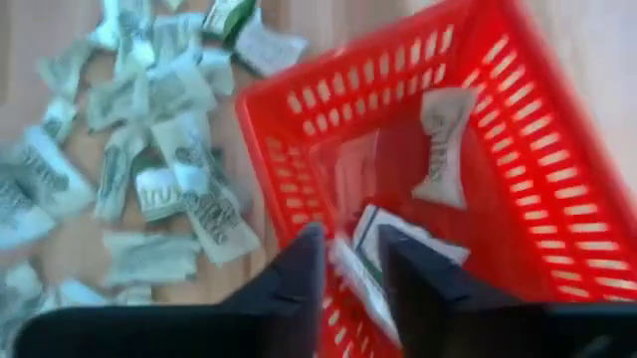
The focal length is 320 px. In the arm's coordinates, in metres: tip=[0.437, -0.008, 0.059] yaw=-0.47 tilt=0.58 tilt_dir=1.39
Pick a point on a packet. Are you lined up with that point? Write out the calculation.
Packet: pixel (360, 256)
Going straight down, the gripper lands at: (365, 237)
Error right in the picture ≈ -0.002 m
Error up in the picture ≈ -0.010 m
Picture right, in the arm's axes = (cos(yaw), sin(yaw)) = (cos(-0.47), sin(-0.47)) = (0.892, -0.453)
Picture up, in the arm's axes = (-sin(yaw), cos(yaw)) = (0.453, 0.892)
Move = error right × picture right + error up × picture up = -0.002 × (0.892, -0.453) + (-0.010) × (0.453, 0.892) = (-0.006, -0.008) m
Goal = tip + move = (0.437, -0.008) + (-0.006, -0.008) = (0.431, -0.016) m
Distance to move = √((-0.006)² + (-0.008)²) = 0.010 m
Lined up (within 0.02 m)? 0.010 < 0.02, so yes
